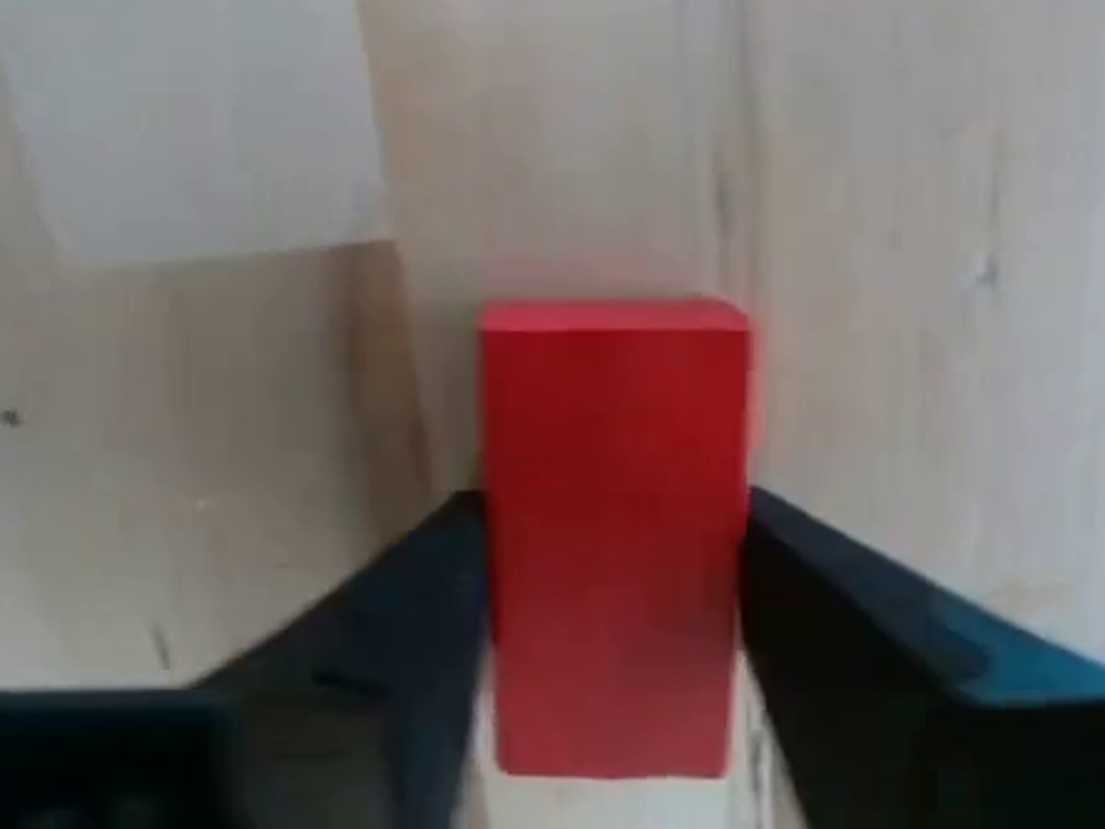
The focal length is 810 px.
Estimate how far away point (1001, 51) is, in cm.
8.5
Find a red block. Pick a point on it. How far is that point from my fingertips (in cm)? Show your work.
Where the fingertips would meet: pixel (619, 521), depth ~ 10.9 cm
Red block: pixel (613, 377), depth ~ 8.3 cm
Ahead = object depth - fingertip depth = 8.3 - 10.9 = -2.6 cm
Right of the fingertips ~ -0.3 cm
Down from the fingertips ~ -1.9 cm
Straight-line distance = sqrt(ahead**2 + right**2 + down**2) = sqrt((-2.6)**2 + (-0.3)**2 + (-1.9)**2) = 3.2 cm
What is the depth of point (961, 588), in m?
0.105
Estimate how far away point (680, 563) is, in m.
0.089
